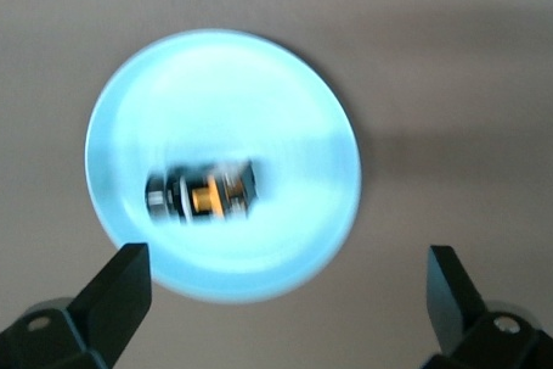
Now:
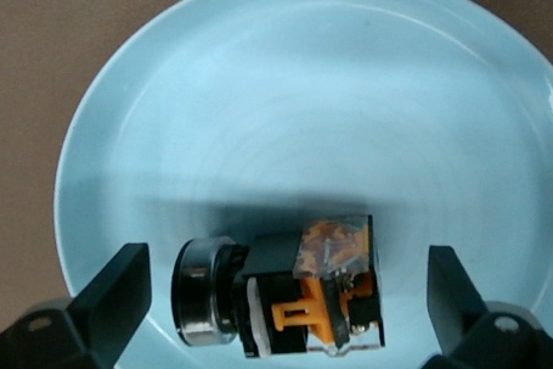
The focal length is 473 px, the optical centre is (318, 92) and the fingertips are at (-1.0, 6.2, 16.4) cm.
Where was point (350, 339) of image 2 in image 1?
[231, 214]
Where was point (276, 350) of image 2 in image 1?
[195, 221]
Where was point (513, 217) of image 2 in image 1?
[321, 158]
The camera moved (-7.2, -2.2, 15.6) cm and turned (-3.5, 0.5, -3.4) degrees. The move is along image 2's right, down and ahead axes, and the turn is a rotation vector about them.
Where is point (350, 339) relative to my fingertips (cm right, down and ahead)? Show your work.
Match in image 1: (231, 214)
Lens distortion: small
With the camera's turn undone = (231, 214) rotated by (3.5, -0.5, 3.4) degrees = (222, 178)
Shift in y = 178 - 339 = -161 px
Pixels from centre = 178 - 92 = 86 px
Depth = (focal length * move down - pixels from centre * move ahead) / shift = (473 * (-2.2) - 86 * 15.6) / (-161) = (-1040.6 - 1341.6) / (-161) = -2382.2 / (-161) = 14.8 cm
Right of the camera = (x - centre x) * depth / focal length = (350 - 318) * 14.8 / 473 = 1.0 cm
Down from the camera = (y - centre y) * depth / focal length = (339 - 92) * 14.8 / 473 = 7.7 cm
Offset = (right, down, depth) - fingertips = (1.0, 7.7, 14.8) - (-1.0, 6.2, 16.4) = (2.0, 1.5, -1.6) cm
If I closed now, would that point be between the fingertips? maybe
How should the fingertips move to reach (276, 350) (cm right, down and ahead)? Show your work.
Match in image 1: (195, 221)
Lens distortion: small
With the camera's turn undone = (195, 221) rotated by (3.5, -0.5, 3.4) degrees = (186, 183)
Shift in y = 183 - 350 = -167 px
Pixels from centre = 183 - 92 = 91 px
Depth = (focal length * move down - pixels from centre * move ahead) / shift = (473 * (-2.2) - 91 * 15.6) / (-167) = (-1040.6 - 1419.6) / (-167) = -2460.2 / (-167) = 14.7 cm
Right of the camera = (x - centre x) * depth / focal length = (276 - 318) * 14.7 / 473 = -1.3 cm
Down from the camera = (y - centre y) * depth / focal length = (350 - 92) * 14.7 / 473 = 8.0 cm
Offset = (right, down, depth) - fingertips = (-1.3, 8.0, 14.7) - (-1.0, 6.2, 16.4) = (-0.3, 1.8, -1.7) cm
If I closed now, would that point be between the fingertips? maybe
